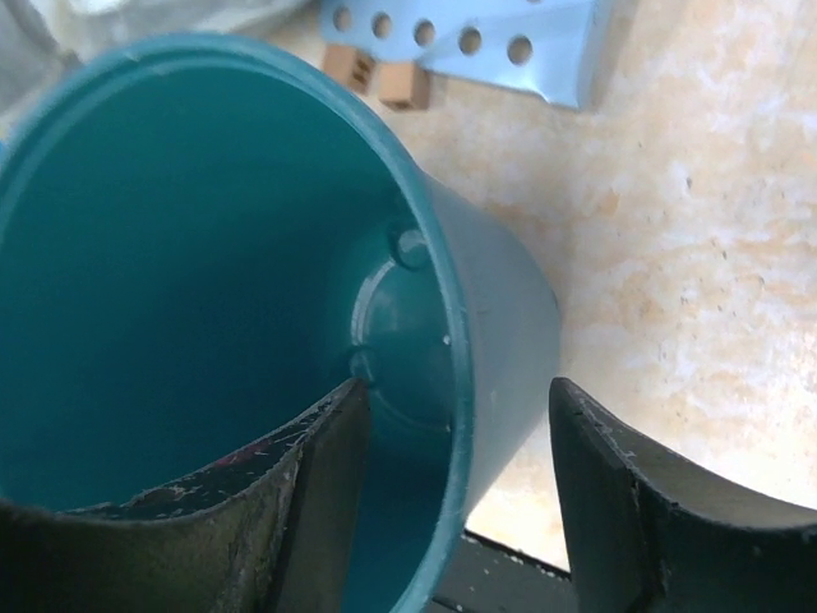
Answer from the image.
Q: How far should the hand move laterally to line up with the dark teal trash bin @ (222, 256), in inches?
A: About 5.6 inches left, I think.
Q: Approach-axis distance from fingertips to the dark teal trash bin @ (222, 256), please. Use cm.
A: Something like 15.3 centimeters.
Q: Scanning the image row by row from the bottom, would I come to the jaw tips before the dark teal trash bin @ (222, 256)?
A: Yes.
